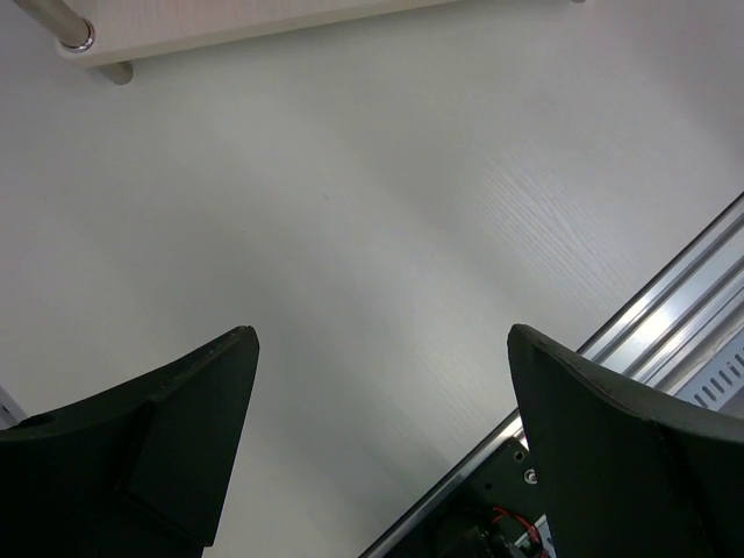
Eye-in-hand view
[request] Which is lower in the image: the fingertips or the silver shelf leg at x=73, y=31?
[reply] the fingertips
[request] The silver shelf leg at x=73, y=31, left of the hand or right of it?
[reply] left
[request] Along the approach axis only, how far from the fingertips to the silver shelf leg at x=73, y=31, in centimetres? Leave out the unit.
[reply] 30.1
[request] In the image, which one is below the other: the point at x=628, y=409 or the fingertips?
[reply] the point at x=628, y=409
